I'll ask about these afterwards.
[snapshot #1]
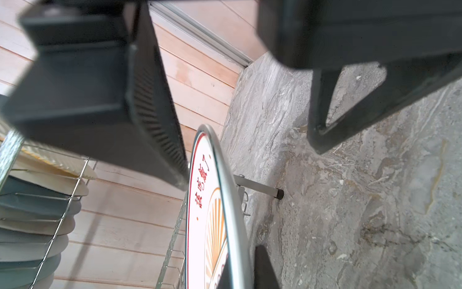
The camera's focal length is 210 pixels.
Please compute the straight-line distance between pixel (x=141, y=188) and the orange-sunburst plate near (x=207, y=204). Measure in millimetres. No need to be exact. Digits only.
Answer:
499
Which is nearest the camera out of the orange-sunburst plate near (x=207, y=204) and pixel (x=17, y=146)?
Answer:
orange-sunburst plate near (x=207, y=204)
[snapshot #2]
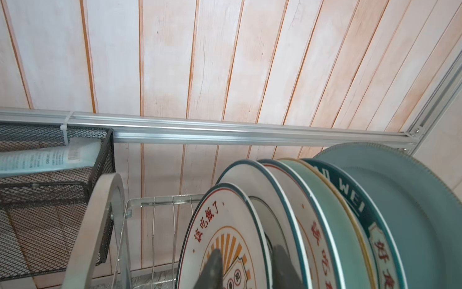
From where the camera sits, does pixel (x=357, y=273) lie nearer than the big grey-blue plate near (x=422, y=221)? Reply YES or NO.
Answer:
YES
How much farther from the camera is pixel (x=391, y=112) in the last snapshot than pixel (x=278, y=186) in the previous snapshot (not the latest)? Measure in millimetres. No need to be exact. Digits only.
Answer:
158
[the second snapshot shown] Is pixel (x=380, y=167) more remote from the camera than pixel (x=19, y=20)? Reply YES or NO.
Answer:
NO
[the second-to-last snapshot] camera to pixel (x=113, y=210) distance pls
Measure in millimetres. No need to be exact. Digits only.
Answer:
576
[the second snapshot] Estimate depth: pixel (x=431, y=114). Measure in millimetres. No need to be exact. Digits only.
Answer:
517
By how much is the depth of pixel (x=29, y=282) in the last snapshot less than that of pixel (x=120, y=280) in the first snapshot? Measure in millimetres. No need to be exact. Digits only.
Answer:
98
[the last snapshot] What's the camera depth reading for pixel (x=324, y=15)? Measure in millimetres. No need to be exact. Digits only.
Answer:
355
